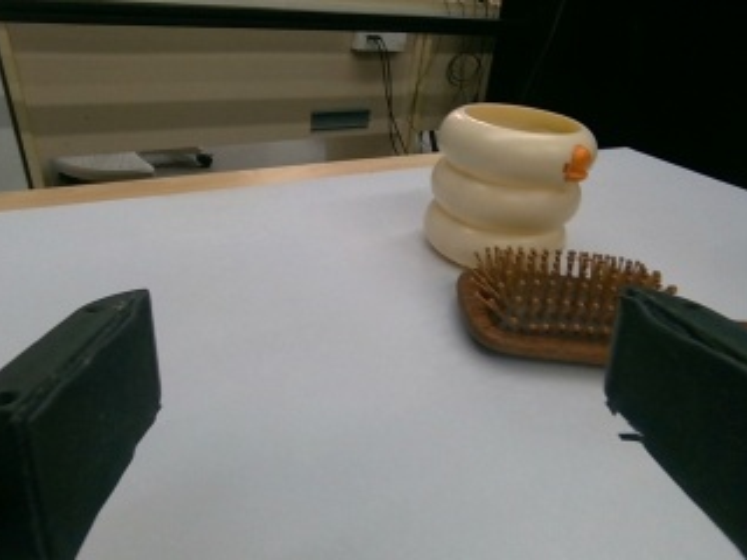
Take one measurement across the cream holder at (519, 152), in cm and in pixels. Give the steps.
True size ~ 9.7 cm
Edges: (432, 175), (579, 200)
Size in pixels = sqrt((579 - 432)**2 + (200 - 175)**2) = 149 px
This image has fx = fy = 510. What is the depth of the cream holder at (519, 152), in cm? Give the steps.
Depth = focal length * true size / size in pixels = 510 * 9.7 / 149 = 33.2 cm
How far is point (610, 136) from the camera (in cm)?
150.2
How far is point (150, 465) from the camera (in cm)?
20.2
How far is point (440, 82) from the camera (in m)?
1.71
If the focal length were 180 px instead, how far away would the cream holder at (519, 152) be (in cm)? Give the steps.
Depth = focal length * true size / size in pixels = 180 * 9.7 / 149 = 11.7 cm
